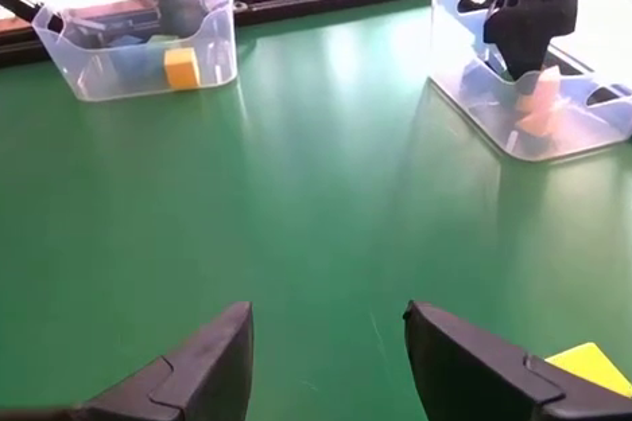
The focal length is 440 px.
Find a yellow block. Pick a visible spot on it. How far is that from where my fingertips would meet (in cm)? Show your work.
Where the fingertips would meet: pixel (338, 319), depth ≈ 10.9 cm
Yellow block: pixel (179, 61), depth ≈ 46.8 cm
Forward = object depth − fingertip depth = 46.8 − 10.9 = 35.9 cm
Right of the fingertips ≈ -13.4 cm
Down from the fingertips ≈ -21.4 cm
Total distance = √(forward² + right² + down²) = √(35.9² + (-13.4)² + (-21.4)²) = 43.9 cm
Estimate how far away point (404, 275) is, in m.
0.307
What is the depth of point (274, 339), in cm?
27.8
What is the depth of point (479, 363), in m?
0.072
